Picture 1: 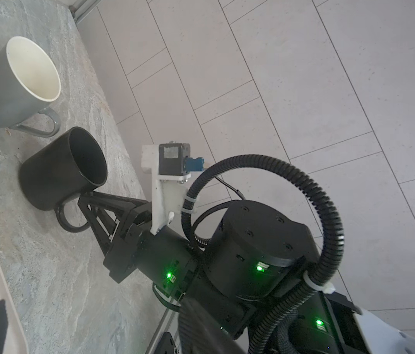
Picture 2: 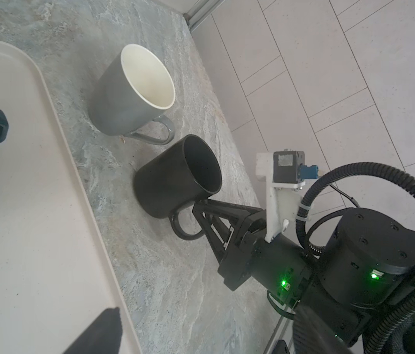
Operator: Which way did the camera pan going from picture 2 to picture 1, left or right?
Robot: Right.
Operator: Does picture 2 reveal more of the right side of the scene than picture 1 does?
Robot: No.
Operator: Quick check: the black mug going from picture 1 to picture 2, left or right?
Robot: Right.
